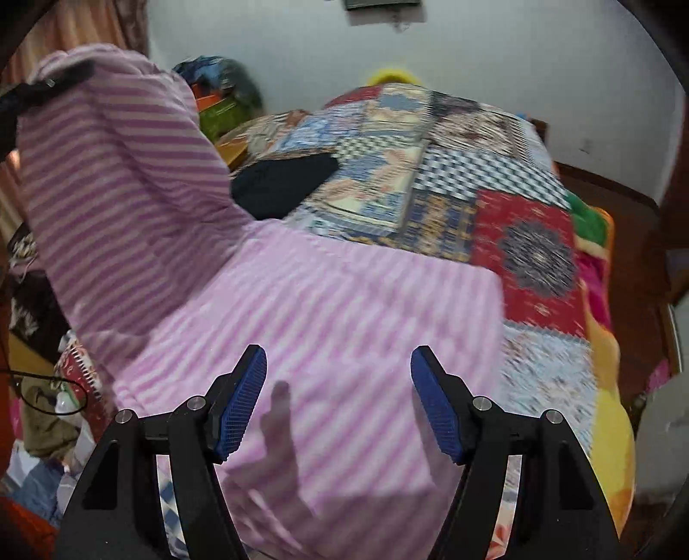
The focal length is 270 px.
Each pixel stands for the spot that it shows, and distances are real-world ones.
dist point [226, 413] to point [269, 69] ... 73.6 inches
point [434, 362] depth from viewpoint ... 3.9 inches
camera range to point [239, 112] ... 56.4 inches
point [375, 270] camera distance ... 8.6 inches
